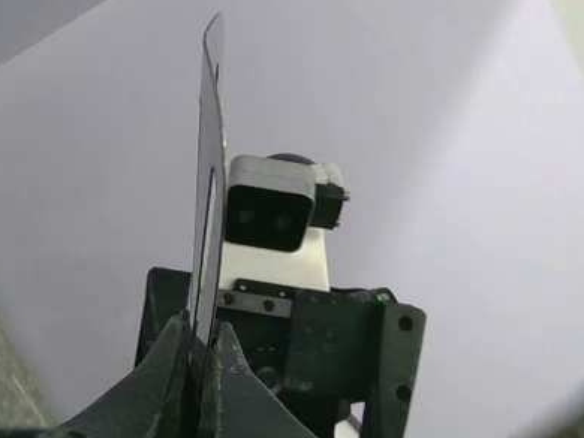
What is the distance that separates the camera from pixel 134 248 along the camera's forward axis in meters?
0.831

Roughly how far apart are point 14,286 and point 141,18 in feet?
1.406

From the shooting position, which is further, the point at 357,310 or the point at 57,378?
the point at 57,378

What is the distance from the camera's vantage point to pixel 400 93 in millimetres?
843

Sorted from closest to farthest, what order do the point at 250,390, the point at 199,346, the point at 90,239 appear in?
1. the point at 250,390
2. the point at 199,346
3. the point at 90,239

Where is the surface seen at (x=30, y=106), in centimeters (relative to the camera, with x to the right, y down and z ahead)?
(-37.5, -16.2, 81.8)

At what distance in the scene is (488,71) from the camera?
0.850 m

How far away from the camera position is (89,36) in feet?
2.678

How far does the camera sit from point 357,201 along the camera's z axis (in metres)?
0.849

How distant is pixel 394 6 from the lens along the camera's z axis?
0.836 m

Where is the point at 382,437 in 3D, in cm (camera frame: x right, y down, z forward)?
(3.8, 9.1, 24.3)

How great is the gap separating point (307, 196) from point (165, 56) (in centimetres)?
62.0

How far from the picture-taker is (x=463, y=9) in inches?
33.19

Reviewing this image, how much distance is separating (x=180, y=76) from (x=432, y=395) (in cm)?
58.7

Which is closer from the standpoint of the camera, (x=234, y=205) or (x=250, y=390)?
(x=250, y=390)

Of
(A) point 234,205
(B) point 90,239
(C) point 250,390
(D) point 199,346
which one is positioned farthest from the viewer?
(B) point 90,239

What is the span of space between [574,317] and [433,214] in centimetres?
25.5

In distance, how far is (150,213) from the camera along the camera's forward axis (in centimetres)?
83.0

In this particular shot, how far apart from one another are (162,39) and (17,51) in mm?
207

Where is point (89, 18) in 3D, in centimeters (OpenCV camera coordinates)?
(-28.5, -28.1, 81.5)

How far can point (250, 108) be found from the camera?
0.831 metres

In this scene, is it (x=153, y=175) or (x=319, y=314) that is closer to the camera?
(x=319, y=314)

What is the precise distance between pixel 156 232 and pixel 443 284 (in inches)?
16.49
